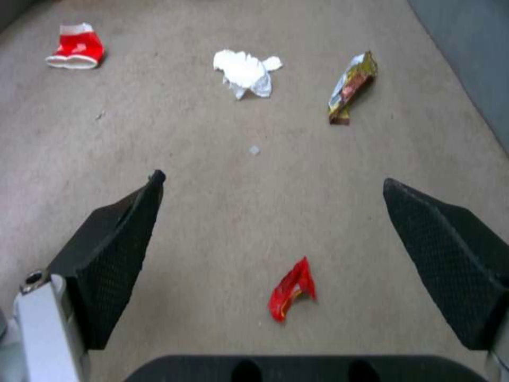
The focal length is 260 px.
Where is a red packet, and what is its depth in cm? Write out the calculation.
Location: (292, 288)
Endpoints: (268, 306), (311, 277)
Size in pixels = √((311 - 268)² + (306 - 277)²) = 52 px
Physical size ≈ 6.3 cm
Depth = focal length · physical size / size in pixels = 260 · 6.3 / 52 = 31.5 cm
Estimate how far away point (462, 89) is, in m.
0.546
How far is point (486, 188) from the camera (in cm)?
40.6
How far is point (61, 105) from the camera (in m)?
0.638
